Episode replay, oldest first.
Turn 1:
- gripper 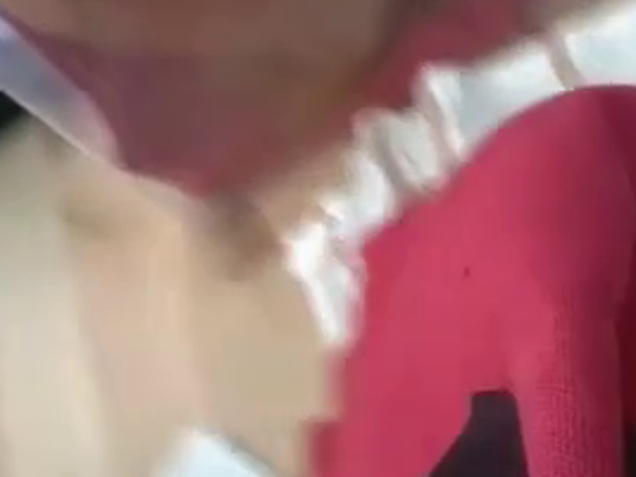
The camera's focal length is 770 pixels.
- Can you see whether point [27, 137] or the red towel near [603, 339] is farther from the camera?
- point [27, 137]
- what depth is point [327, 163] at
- 316 mm
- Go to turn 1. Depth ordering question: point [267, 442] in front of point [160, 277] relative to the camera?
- yes
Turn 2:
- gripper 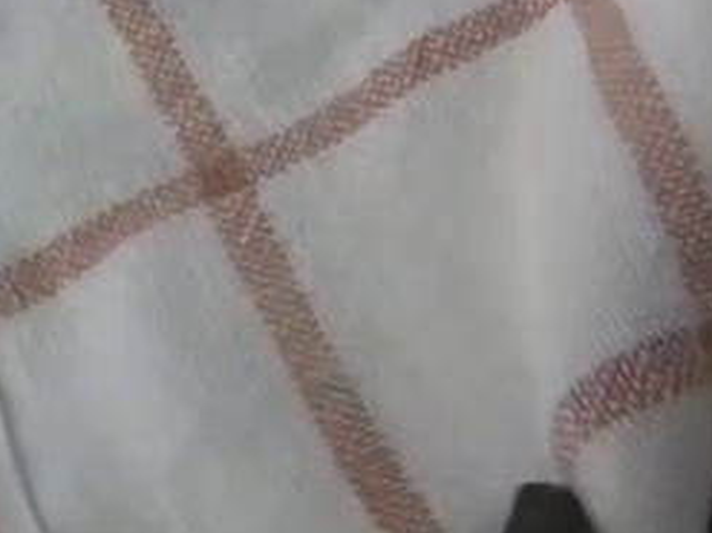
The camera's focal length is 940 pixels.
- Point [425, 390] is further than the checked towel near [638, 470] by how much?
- 27 mm
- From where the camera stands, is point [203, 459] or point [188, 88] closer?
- point [203, 459]
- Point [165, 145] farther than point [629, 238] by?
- 37 mm
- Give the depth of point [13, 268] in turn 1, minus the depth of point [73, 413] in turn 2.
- 246 mm
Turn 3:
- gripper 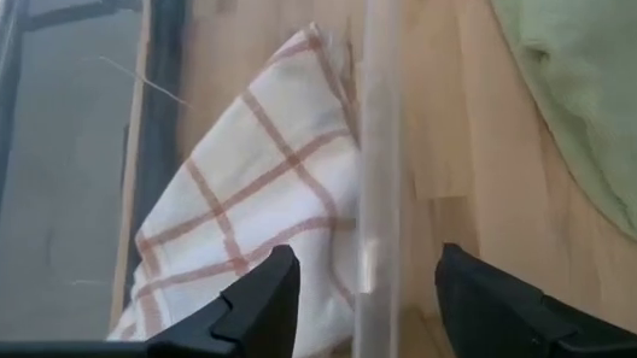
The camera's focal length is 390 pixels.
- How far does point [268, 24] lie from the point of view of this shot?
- 331 mm
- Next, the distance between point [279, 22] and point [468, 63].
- 155 mm
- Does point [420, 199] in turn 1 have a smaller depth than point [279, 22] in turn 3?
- yes
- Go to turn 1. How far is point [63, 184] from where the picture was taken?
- 409 mm
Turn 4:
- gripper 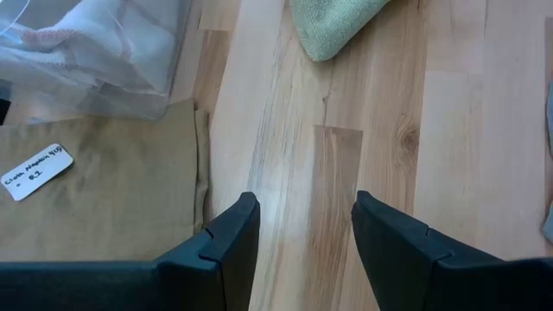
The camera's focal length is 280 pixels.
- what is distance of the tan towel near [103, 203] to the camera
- 219 mm
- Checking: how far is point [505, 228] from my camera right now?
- 198 mm
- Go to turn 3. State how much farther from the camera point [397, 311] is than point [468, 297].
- 163 mm
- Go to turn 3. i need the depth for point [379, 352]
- 237 mm
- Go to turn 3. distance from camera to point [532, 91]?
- 256 mm
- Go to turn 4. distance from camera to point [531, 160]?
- 205 mm
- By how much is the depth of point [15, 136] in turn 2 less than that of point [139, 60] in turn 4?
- 61 mm
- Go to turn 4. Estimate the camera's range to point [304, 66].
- 252 mm
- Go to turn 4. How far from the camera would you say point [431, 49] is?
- 237 mm
